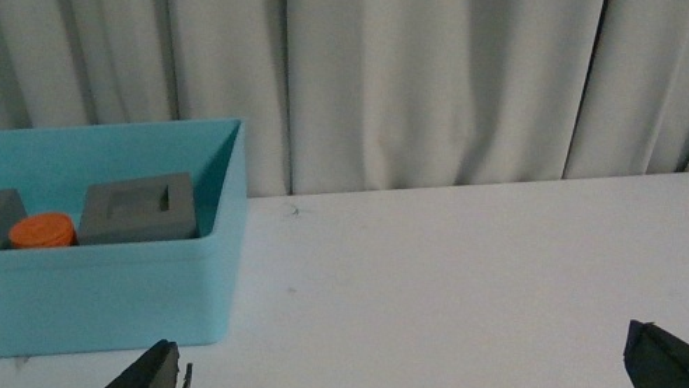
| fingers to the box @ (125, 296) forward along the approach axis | 24.0 centimetres |
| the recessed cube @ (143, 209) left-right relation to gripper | left |
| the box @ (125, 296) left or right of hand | left |
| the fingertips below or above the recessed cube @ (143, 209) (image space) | below |
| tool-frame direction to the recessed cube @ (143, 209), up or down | down |
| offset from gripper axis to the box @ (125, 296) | 15.9 centimetres left, then 17.7 centimetres down |
